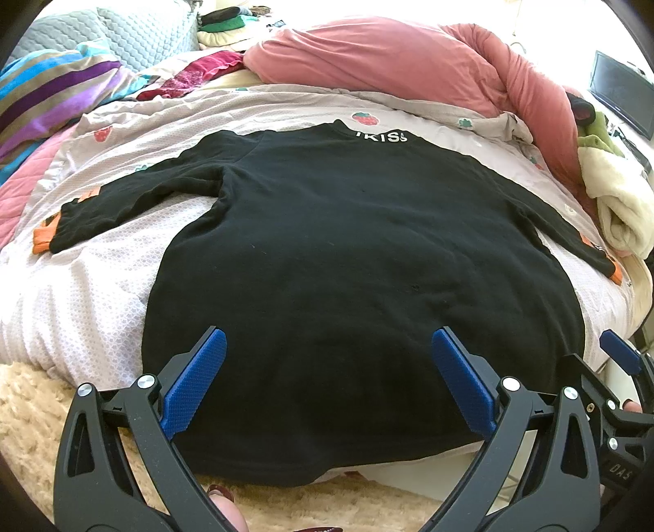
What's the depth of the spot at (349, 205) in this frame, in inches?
9.6 in.
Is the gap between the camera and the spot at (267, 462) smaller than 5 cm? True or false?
False.
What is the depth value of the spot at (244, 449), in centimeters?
10.9 cm.
